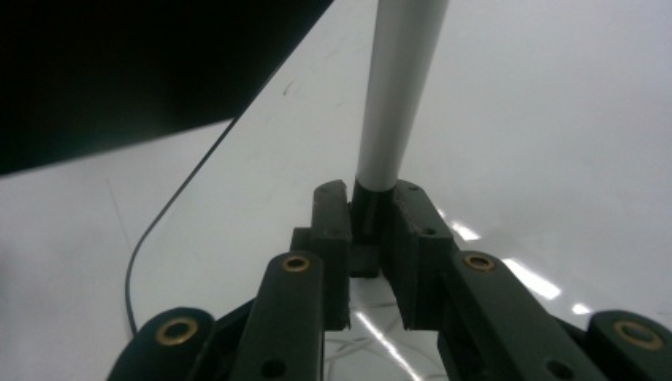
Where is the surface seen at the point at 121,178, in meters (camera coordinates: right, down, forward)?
(-0.198, -0.011, 0.316)

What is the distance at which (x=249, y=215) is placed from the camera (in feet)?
0.519

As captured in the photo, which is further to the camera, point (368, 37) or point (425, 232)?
point (368, 37)

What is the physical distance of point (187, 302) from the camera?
156 millimetres

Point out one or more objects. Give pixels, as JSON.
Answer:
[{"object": "marker", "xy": [397, 88]}]

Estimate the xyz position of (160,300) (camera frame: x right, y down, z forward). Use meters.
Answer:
(-0.085, 0.054, 0.166)

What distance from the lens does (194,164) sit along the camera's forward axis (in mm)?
340

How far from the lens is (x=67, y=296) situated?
0.714 ft

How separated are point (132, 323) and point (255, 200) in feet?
0.361

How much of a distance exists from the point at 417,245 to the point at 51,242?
29.0 cm

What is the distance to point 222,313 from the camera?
0.143m

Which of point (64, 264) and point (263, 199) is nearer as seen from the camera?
point (263, 199)

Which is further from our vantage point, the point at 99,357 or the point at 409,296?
the point at 99,357

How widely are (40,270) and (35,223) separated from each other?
5.6 centimetres

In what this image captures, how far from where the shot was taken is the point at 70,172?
31.9 cm

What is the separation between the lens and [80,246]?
0.821 feet

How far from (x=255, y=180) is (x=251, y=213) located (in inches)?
0.68

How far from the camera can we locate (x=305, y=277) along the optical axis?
0.222 feet
